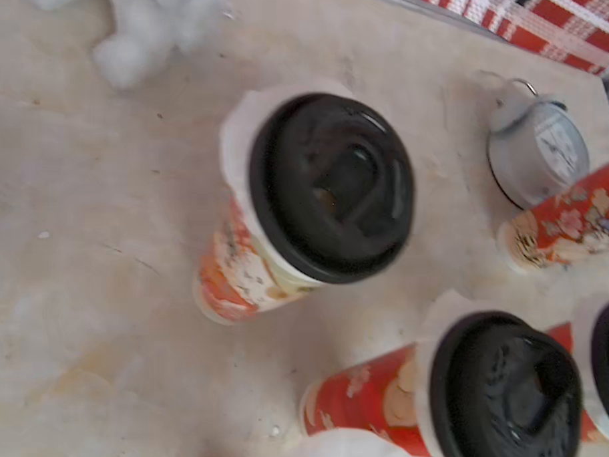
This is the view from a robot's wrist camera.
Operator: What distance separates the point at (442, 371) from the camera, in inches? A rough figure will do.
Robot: 9 inches
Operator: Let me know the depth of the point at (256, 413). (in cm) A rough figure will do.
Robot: 34 centimetres
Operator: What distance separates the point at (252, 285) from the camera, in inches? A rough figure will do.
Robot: 10 inches
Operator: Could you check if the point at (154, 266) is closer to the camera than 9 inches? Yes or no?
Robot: no
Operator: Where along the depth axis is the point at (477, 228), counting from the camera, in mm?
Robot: 539 millimetres
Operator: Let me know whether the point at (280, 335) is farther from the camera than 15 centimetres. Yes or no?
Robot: yes
